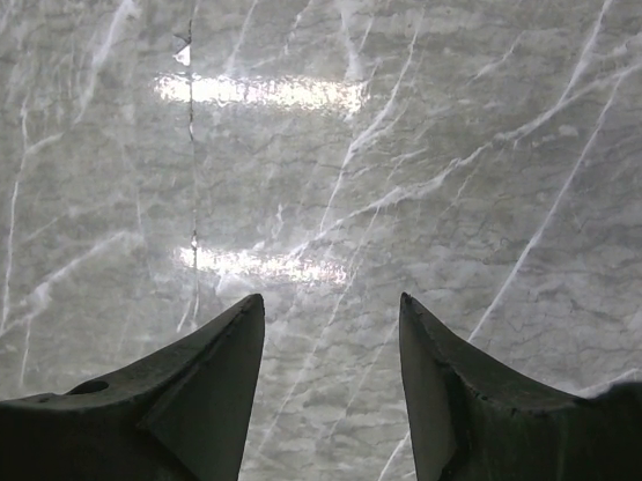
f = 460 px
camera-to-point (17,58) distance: 0.275 m
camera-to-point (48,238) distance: 0.301 m
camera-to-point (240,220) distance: 0.266 m
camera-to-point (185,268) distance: 0.283 m
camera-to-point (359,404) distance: 0.277 m
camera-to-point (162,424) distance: 0.070 m
